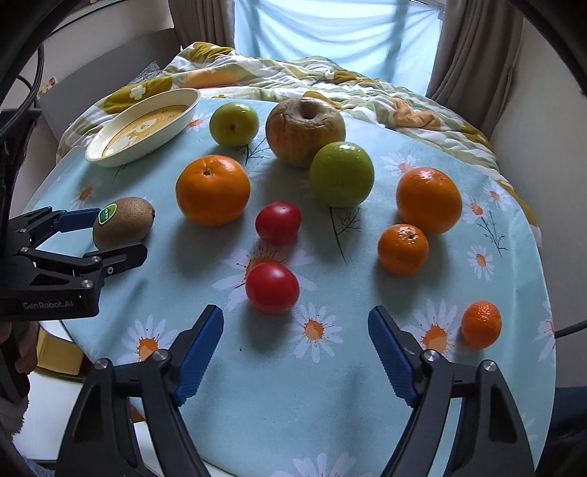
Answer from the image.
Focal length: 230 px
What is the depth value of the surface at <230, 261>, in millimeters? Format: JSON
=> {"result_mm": 159}
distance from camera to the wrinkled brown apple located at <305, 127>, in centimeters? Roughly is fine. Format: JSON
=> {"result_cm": 16}
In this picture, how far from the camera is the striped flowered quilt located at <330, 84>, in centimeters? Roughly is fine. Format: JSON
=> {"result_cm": 81}
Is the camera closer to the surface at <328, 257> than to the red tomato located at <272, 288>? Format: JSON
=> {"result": false}
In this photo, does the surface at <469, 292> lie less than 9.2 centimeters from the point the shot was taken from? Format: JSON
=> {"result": false}
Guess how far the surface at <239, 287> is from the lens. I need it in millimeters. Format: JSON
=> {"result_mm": 150}
